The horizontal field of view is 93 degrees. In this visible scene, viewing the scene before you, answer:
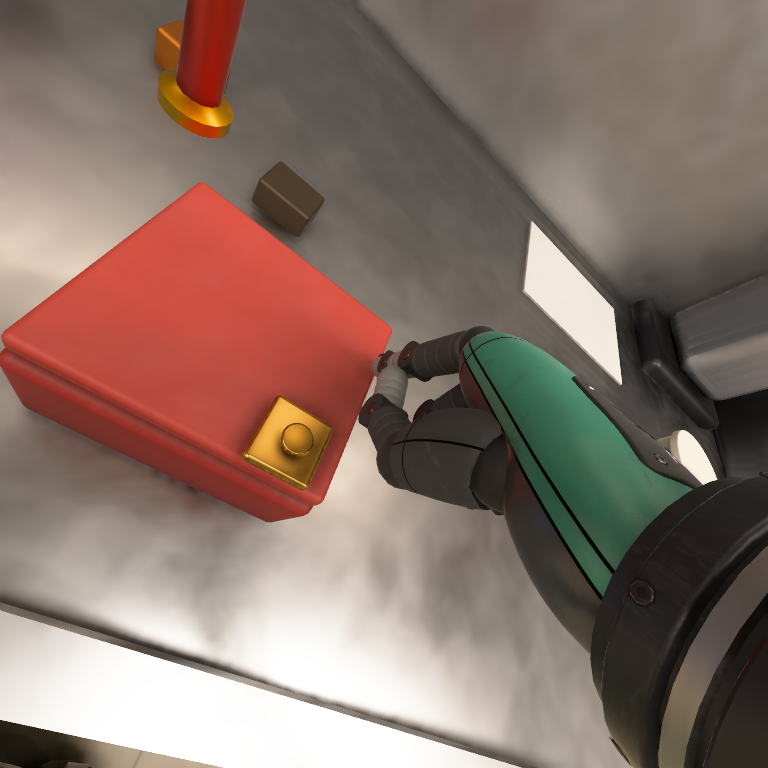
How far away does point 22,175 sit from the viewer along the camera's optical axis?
228 millimetres

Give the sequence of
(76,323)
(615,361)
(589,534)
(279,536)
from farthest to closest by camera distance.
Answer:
(615,361)
(279,536)
(76,323)
(589,534)

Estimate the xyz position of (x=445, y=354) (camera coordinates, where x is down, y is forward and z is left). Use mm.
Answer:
(-12, 151, -26)

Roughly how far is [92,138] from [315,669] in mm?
391

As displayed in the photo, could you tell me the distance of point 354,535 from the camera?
0.268 meters

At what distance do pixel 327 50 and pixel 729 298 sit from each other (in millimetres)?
850

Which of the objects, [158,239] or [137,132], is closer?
[158,239]

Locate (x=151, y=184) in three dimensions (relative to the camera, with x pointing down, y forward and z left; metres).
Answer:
(-0.151, 0.275, 0.176)

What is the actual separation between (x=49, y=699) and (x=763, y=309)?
39.86 inches

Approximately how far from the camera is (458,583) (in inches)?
12.02

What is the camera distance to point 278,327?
20.5cm

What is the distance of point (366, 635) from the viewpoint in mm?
248

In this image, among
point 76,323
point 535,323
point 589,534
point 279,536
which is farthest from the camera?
point 535,323

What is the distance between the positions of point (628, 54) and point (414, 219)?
0.438 meters

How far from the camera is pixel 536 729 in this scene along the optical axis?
11.73 inches

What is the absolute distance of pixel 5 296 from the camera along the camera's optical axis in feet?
0.661

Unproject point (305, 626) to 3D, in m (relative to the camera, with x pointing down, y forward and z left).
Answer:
(0.152, 0.228, 0.049)

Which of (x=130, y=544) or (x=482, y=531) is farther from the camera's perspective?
(x=482, y=531)

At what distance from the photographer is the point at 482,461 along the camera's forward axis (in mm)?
95

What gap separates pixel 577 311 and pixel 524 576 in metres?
0.480

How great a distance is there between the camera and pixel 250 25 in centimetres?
41.3

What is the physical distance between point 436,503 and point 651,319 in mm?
748

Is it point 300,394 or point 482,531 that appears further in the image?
point 482,531
